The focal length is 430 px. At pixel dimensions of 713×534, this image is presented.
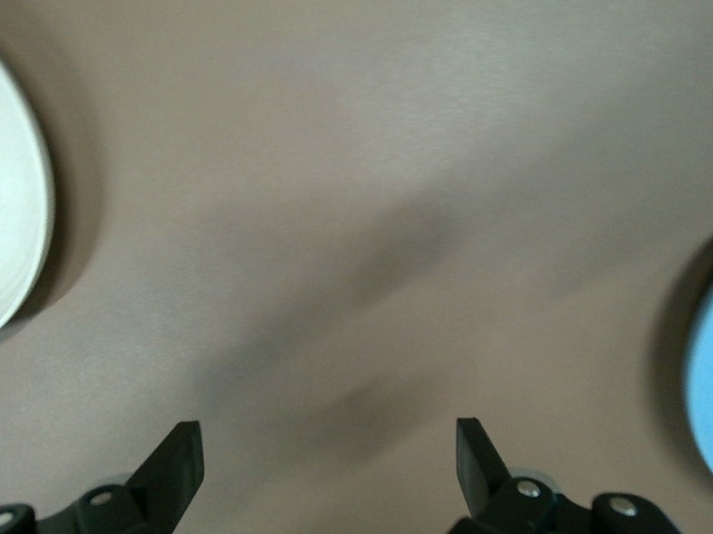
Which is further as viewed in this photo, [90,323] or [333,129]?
[90,323]

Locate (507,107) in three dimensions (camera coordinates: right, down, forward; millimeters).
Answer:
(73, -80, 212)

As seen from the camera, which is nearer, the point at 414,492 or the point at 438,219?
the point at 438,219

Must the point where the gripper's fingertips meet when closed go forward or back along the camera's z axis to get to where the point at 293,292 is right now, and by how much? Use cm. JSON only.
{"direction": "forward", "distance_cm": 7.1}

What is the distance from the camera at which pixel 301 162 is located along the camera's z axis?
221 mm

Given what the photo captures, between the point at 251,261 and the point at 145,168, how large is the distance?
7.3cm

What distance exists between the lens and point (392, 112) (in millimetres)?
215

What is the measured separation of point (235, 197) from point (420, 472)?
0.190 m

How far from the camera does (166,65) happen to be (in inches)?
8.40

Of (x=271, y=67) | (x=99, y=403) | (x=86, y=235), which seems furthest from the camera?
(x=99, y=403)

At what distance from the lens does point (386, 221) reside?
0.225 meters

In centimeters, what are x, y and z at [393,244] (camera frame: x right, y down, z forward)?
(1.8, -1.3, 22.8)

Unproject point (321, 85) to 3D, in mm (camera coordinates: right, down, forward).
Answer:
(-19, -91, 213)

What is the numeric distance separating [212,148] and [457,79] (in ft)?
0.420

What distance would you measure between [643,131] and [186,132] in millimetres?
230

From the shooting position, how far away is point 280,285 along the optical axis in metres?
0.234

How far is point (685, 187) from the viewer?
21.6cm

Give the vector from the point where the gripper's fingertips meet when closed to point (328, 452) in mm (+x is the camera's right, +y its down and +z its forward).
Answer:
(-7, 49, 90)

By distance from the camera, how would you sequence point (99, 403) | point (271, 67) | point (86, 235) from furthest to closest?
point (99, 403) > point (86, 235) > point (271, 67)

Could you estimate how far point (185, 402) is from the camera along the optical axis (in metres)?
0.250

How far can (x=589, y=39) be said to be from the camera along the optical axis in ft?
0.670

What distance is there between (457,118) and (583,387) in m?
0.163

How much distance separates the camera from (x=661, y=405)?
0.784 feet

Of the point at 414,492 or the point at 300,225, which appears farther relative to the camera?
the point at 414,492

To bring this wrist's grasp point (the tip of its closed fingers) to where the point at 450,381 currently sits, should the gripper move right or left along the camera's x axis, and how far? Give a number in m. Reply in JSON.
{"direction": "right", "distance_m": 0.062}

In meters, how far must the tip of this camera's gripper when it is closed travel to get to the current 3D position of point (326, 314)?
0.081

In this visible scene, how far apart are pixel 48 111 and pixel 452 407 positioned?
268 mm
